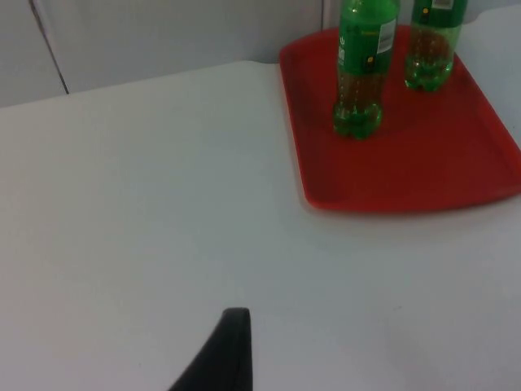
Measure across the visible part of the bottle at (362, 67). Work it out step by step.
True size: about 5.5 cm
Endpoints: (338, 63), (387, 71)
Apparent size = sqrt((387 - 338)^2 + (71 - 63)^2) = 50 px
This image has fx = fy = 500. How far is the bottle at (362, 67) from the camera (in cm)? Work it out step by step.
Depth = focal length * true size / apparent size = 500 * 5.5 / 50 = 55.0 cm
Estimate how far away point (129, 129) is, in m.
0.673
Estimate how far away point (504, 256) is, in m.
0.500
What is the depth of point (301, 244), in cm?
52.2
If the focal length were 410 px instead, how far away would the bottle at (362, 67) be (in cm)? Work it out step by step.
Depth = focal length * true size / apparent size = 410 * 5.5 / 50 = 45.1 cm
